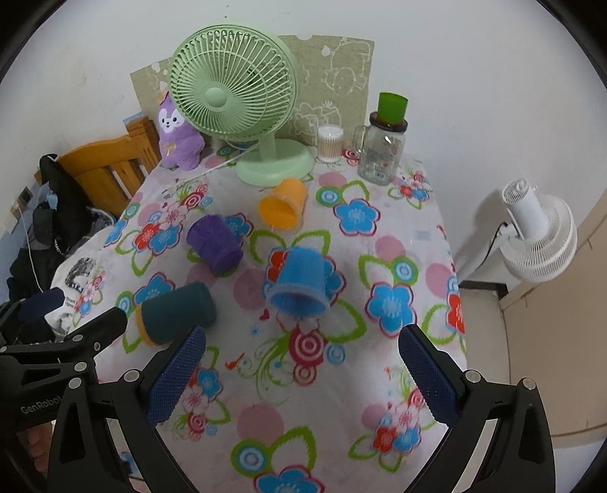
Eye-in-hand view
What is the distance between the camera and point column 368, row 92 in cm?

About 40.5 centimeters.

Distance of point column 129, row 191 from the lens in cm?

67.9 centimeters from the camera.

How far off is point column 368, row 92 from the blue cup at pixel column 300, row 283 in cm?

I get 44.5 centimeters.

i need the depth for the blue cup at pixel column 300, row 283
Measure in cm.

Around 26.1 centimeters.

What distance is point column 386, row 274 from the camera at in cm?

Roughly 34.4 centimeters.

